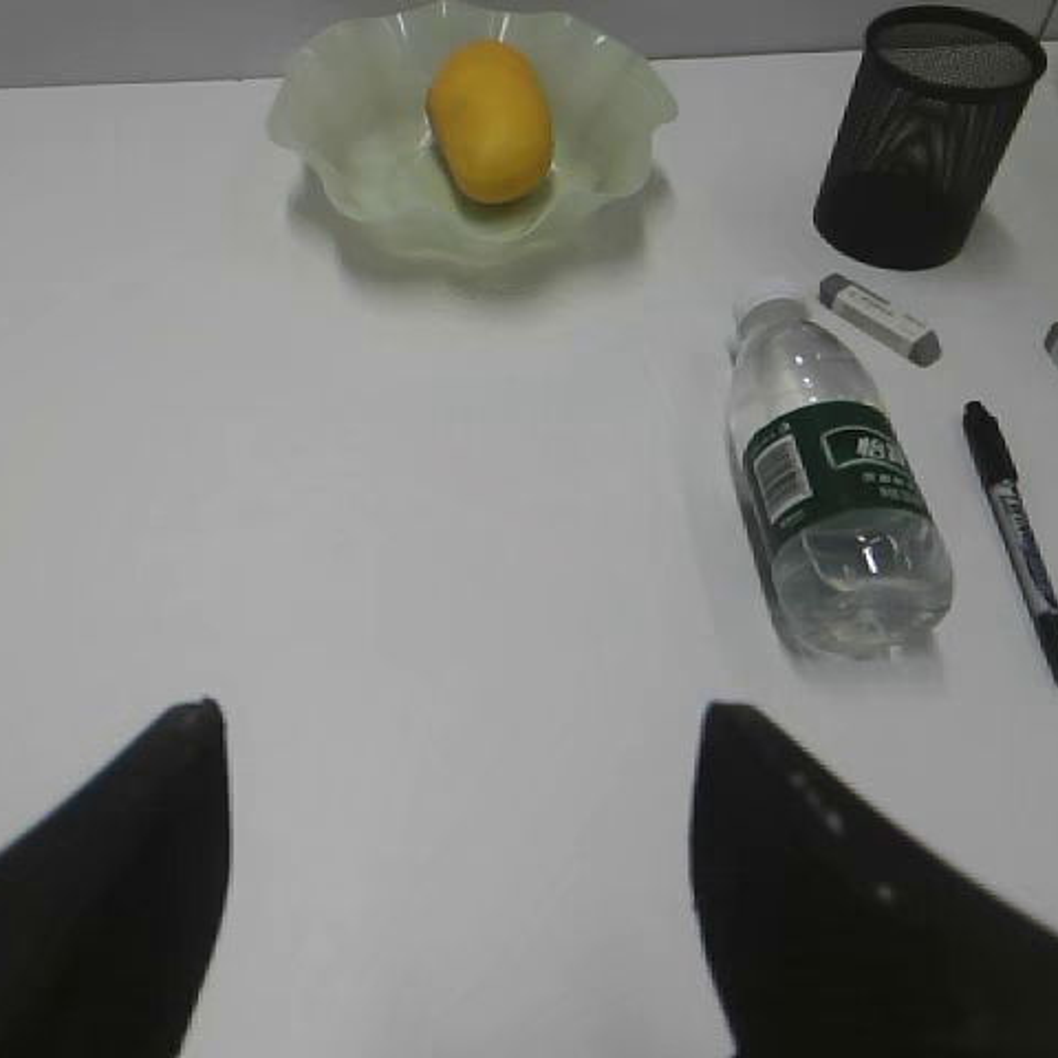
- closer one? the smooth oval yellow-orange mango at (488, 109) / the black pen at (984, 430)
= black pen
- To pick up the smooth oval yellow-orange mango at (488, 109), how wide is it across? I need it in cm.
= 6.1
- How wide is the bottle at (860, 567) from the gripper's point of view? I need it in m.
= 0.056
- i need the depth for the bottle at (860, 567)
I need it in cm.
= 37.7
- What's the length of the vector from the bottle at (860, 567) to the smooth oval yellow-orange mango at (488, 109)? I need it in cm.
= 31.4
